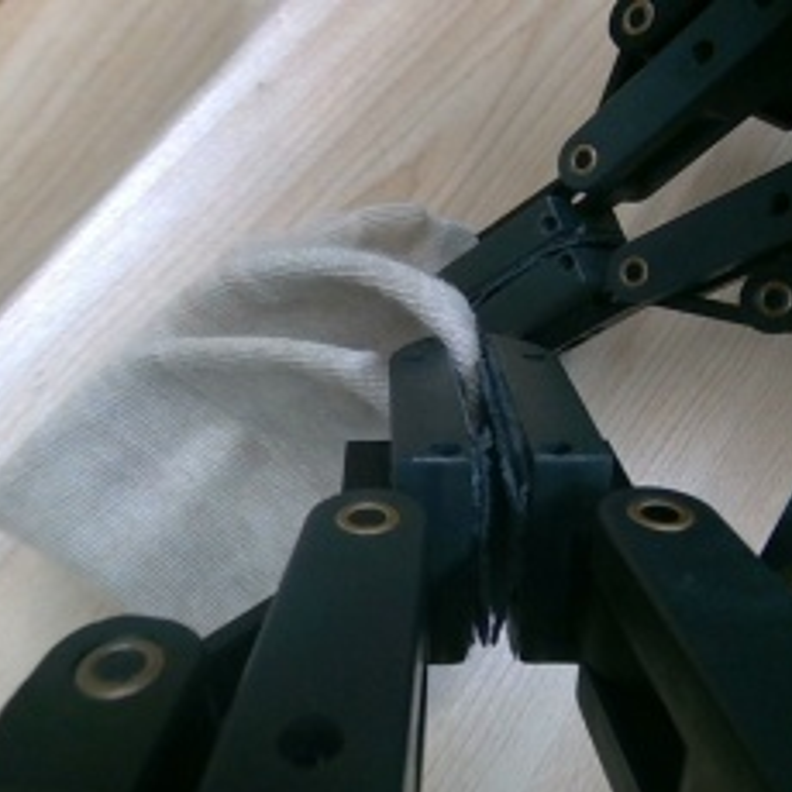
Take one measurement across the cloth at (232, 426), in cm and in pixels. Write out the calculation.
True span ≈ 9.4 cm
Edges: (90, 577), (431, 218)
Span in the image = sqrt((431 - 90)^2 + (577 - 218)^2) = 495 px
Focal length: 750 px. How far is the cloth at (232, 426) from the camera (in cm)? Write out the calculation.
Distance from the camera = focal length * true span / span in the image = 750 * 9.4 / 495 = 14.2 cm
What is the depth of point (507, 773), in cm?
15.8
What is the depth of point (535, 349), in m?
0.105
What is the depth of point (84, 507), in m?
0.140
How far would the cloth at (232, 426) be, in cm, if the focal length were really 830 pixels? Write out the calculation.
Distance from the camera = focal length * true span / span in the image = 830 * 9.4 / 495 = 15.8 cm
